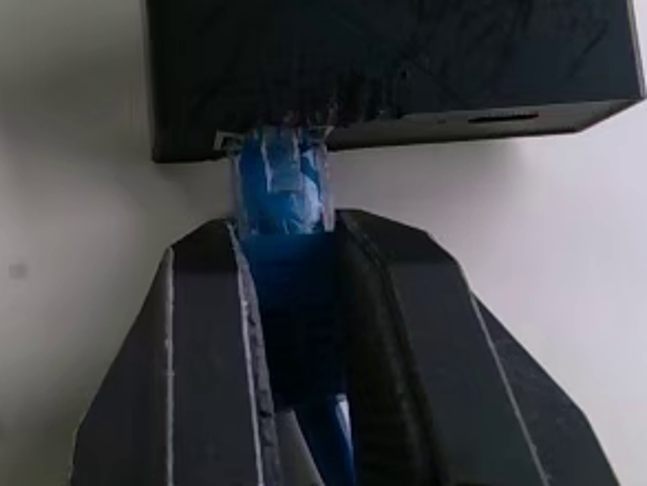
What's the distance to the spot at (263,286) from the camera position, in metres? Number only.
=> 0.094
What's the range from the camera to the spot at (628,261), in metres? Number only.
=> 0.119
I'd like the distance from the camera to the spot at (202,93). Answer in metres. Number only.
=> 0.089
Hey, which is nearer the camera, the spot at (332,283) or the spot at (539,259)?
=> spot at (332,283)
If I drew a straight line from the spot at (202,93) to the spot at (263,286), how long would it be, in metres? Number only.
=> 0.022
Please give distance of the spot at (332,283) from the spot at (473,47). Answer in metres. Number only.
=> 0.029
